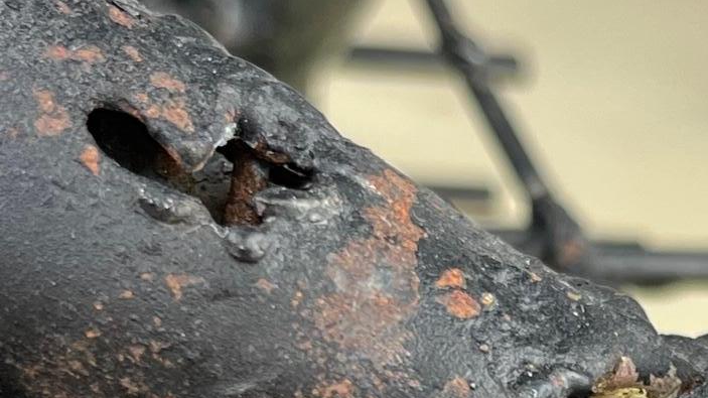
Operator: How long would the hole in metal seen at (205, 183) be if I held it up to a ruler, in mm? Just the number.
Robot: 20
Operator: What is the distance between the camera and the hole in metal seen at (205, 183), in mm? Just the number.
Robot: 376
